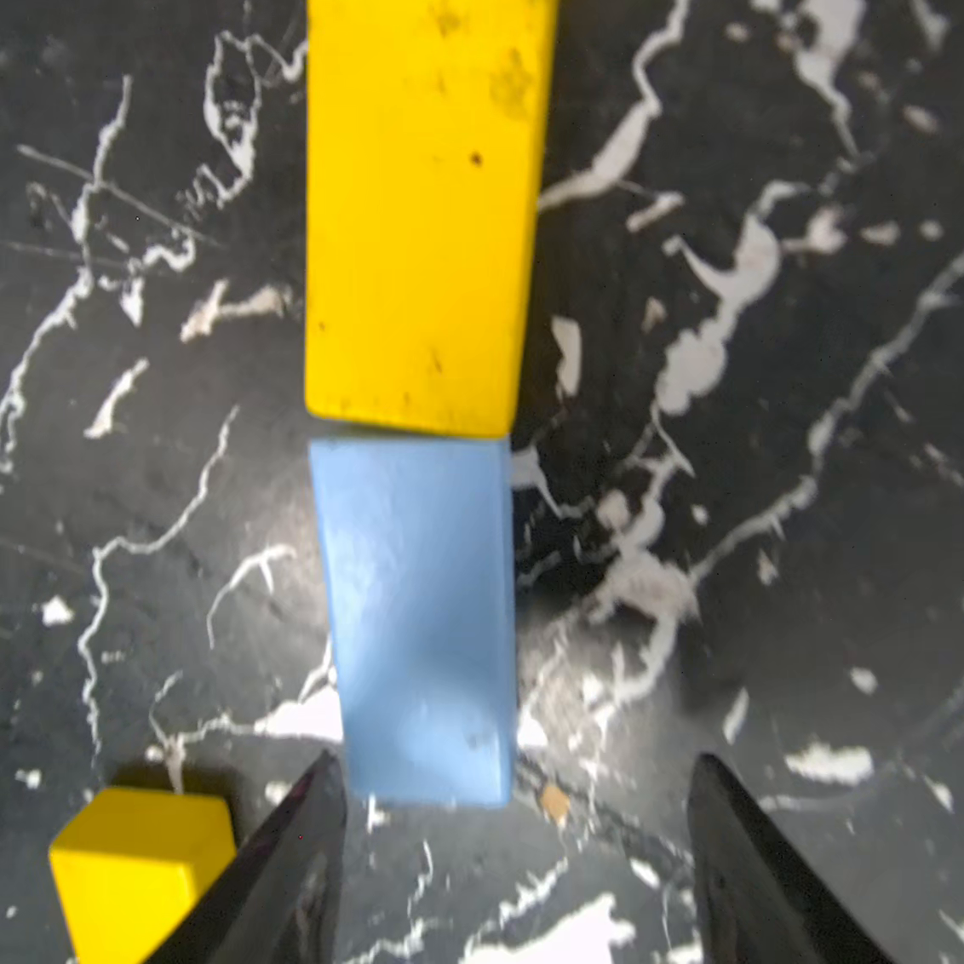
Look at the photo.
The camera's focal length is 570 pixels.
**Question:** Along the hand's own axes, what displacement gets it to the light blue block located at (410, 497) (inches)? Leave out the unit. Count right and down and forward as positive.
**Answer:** -0.7, -1.8, 0.4

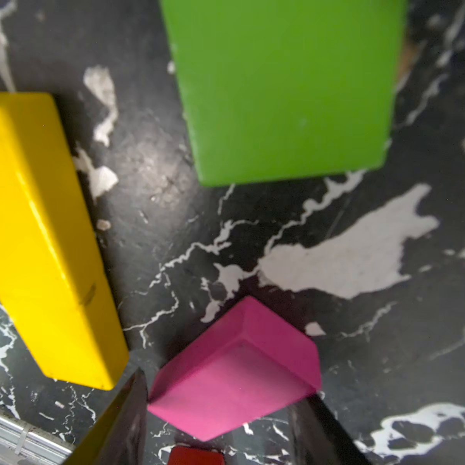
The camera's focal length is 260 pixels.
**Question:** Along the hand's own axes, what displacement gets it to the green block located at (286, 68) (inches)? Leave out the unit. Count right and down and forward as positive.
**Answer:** 0.4, -3.6, -0.8

